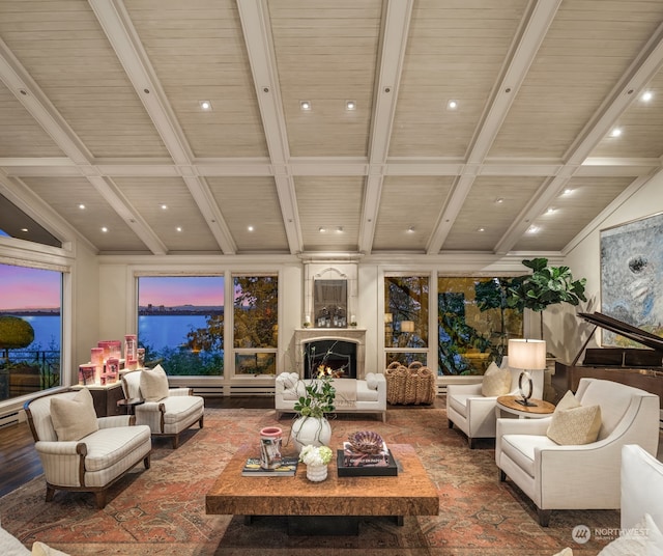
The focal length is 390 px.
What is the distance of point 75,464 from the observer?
3.21 metres

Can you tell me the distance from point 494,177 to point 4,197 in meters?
6.82

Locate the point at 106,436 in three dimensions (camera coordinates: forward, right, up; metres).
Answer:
(3.62, -2.08, -1.46)

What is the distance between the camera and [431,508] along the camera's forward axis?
2.50 m

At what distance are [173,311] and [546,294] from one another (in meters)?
6.95

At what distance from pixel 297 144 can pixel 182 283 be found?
457cm

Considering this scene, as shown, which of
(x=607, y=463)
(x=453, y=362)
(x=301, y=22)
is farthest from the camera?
(x=453, y=362)

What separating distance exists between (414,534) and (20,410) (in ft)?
18.6

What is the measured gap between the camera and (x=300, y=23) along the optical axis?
367 cm

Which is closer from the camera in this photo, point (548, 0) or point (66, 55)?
point (548, 0)

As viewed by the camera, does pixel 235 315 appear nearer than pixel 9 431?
No

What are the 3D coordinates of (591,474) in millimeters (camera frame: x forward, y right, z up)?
(2955, 1954, -1478)

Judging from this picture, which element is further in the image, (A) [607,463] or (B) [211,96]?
(B) [211,96]

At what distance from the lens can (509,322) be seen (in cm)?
759

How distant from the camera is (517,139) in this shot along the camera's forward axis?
16.0 ft

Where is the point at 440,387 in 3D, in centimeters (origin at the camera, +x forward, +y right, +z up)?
(731, 204, -204)

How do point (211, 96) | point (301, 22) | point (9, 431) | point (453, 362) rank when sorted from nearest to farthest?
point (301, 22), point (211, 96), point (9, 431), point (453, 362)

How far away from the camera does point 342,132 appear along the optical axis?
481 centimetres

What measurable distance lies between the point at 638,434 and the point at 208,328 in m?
6.76

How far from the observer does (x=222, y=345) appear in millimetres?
7617

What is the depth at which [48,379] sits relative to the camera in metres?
6.24

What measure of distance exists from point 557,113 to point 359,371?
4808 millimetres

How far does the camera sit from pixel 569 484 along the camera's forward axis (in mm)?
2959
